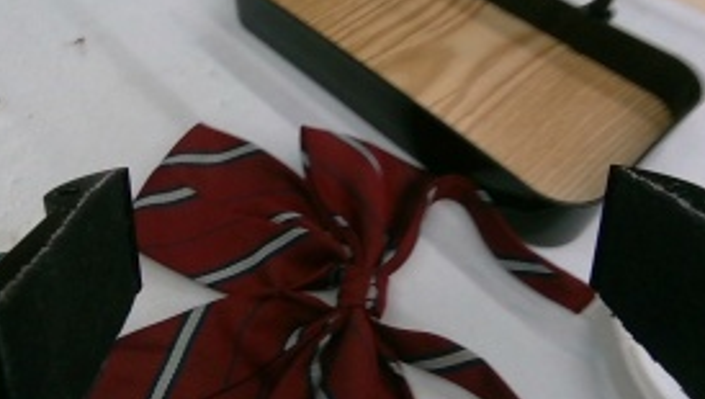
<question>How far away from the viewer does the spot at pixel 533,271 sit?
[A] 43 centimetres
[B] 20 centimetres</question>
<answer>[B]</answer>
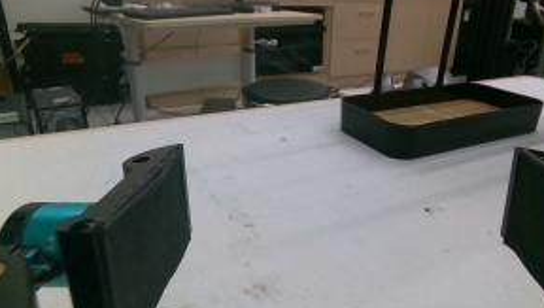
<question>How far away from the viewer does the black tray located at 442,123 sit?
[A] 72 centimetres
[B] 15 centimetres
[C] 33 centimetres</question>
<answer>[C]</answer>
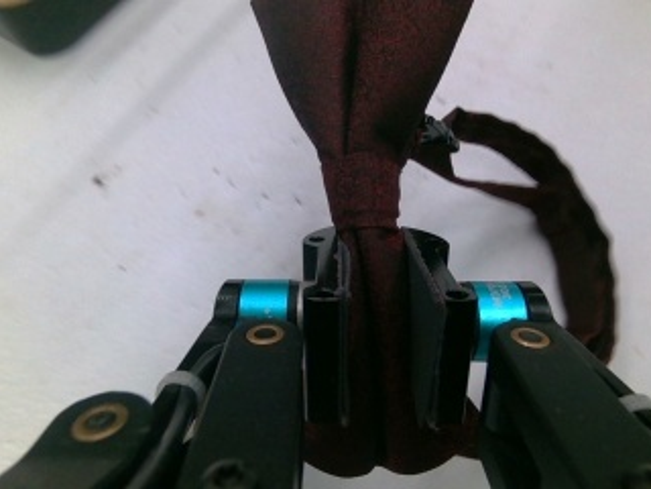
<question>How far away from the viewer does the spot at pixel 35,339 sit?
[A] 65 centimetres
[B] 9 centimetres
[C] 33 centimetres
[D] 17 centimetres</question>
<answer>[D]</answer>
